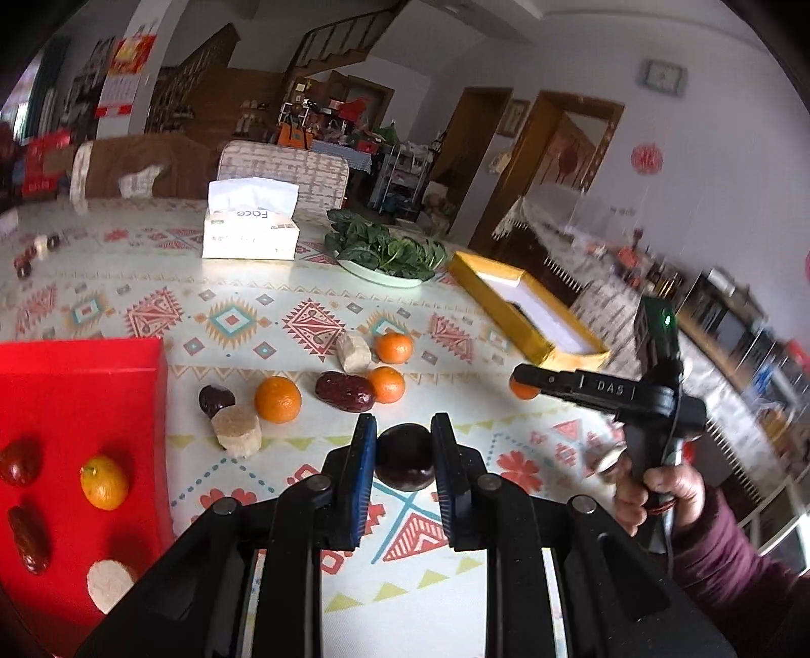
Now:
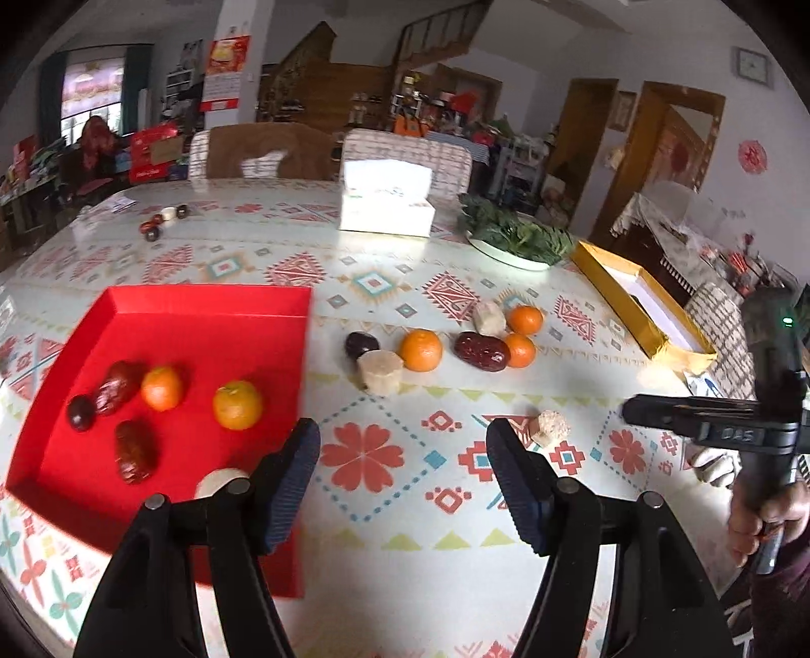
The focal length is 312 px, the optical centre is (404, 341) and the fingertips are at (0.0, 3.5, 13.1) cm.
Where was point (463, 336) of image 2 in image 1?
[324, 377]
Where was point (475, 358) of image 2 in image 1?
[338, 401]
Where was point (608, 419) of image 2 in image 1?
[494, 443]
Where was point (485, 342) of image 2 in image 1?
[347, 383]
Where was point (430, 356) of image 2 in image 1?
[287, 406]
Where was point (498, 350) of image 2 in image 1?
[362, 391]
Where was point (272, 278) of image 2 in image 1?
[130, 322]
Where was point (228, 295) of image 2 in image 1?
[78, 351]
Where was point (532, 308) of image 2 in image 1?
[401, 334]
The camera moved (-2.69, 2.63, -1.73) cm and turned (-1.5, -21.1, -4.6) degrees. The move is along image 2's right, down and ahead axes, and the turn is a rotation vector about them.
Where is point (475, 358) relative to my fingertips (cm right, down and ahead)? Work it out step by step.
Match in image 1: (338, 401)
Lens distortion: small
Corrected for the turn = (338, 401) rotated by (1.5, 21.1, 4.6) degrees = (450, 391)
Shift in y = 391 − 358 = 33 px
Pixels from centre = 391 − 341 = 50 px
Depth = (focal length × move down − pixels from centre × move ahead) ÷ shift = (312 × 2.63 − 50 × (-1.73)) ÷ 33 = (820.56 − (-86.5)) ÷ 33 = 907.06 ÷ 33 = 27.5 cm
Right of the camera = (x − centre x) × depth ÷ focal length = (475 − 404) × 27.5 ÷ 312 = 6.3 cm
Down from the camera = (y − centre y) × depth ÷ focal length = (358 − 341) × 27.5 ÷ 312 = 1.5 cm
Offset = (right, down, depth) − fingertips = (6.3, 1.5, 27.5) − (0.0, 3.5, 13.1) = (6.3, -2.0, 14.4) cm
Would the fingertips close on that exact spot? no
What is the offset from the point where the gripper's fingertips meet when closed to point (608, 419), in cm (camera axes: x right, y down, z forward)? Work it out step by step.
Match in image 1: (494, 443)
Lens distortion: too large to triangulate
Depth ≈ 25.8 cm
Right of the camera ≈ 20.6 cm
Down from the camera ≈ 7.9 cm
Offset = (right, down, depth) − fingertips = (20.6, 7.9, 25.8) − (0.0, 3.5, 13.1) = (20.6, 4.4, 12.7) cm
Would the fingertips close on that exact spot? no
